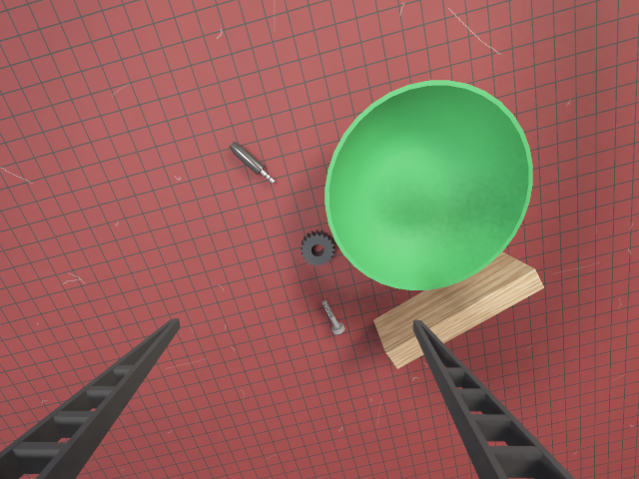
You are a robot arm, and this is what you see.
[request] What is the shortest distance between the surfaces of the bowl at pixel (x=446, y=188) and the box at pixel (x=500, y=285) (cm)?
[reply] ~1.5 cm.
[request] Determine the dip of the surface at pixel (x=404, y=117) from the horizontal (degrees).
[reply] ~46 degrees.
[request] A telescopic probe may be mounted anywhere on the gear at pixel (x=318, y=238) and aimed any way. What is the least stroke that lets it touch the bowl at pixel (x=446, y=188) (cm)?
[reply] ~1.7 cm.
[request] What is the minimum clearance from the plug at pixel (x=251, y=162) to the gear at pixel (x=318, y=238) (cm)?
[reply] ~5.2 cm.
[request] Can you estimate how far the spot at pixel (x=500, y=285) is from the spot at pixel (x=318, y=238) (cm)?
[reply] ~14.7 cm.
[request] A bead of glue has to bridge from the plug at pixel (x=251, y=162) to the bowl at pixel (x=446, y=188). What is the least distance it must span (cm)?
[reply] ~5.1 cm.
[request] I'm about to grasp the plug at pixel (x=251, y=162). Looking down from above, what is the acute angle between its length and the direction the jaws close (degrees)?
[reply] ~43 degrees.
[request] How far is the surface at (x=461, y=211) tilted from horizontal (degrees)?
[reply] ~35 degrees.
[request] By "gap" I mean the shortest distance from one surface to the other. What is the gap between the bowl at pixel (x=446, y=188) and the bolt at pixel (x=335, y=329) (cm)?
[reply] ~5.9 cm.
